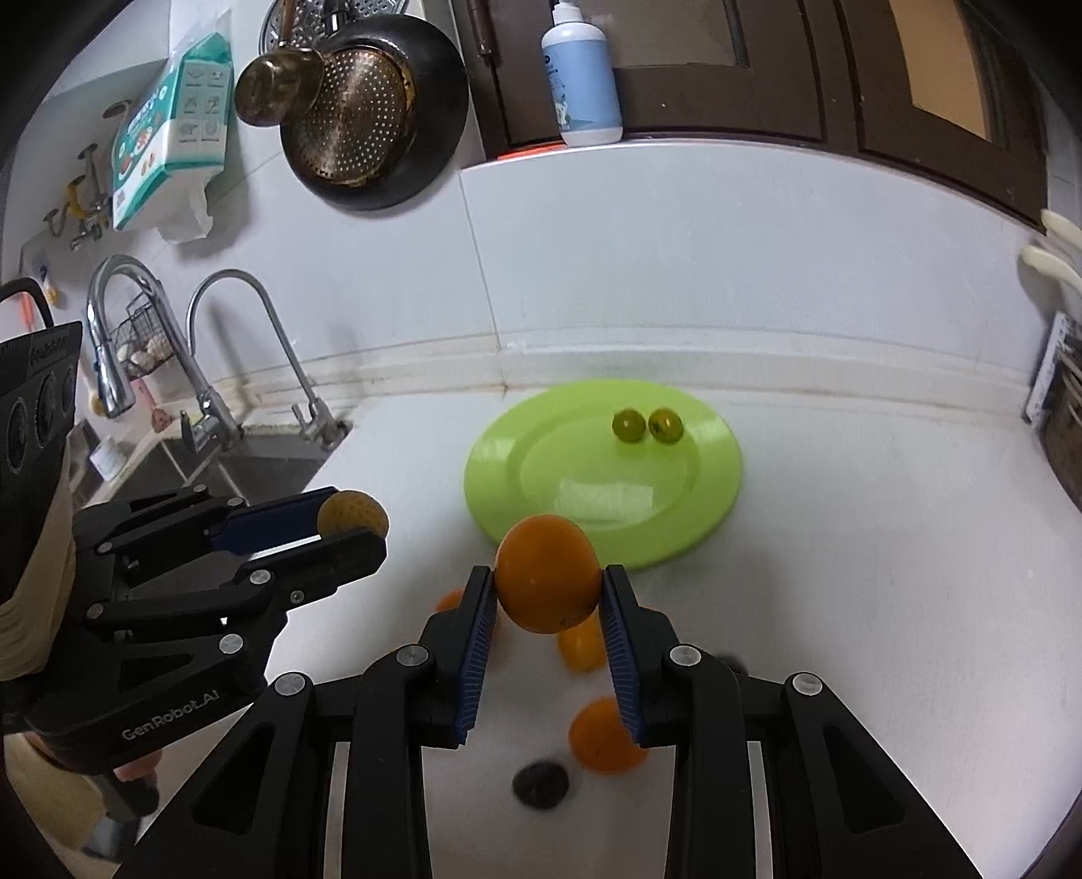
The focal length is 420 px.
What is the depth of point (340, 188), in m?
0.309
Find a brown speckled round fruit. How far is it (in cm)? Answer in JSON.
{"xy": [347, 511], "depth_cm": 13.9}
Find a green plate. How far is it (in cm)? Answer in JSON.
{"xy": [648, 499], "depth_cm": 29.7}
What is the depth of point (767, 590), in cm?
22.7
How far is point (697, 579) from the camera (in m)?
0.245
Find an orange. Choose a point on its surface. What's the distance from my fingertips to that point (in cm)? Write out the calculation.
Where the fingertips would meet: pixel (550, 578), depth ~ 12.9 cm
Orange: pixel (546, 562), depth ~ 10.6 cm
Forward = object depth - fingertip depth = 10.6 - 12.9 = -2.3 cm
Right of the fingertips ~ -0.1 cm
Down from the fingertips ~ -1.1 cm
Total distance = sqrt(forward**2 + right**2 + down**2) = sqrt((-2.3)**2 + (-0.1)**2 + (-1.1)**2) = 2.6 cm
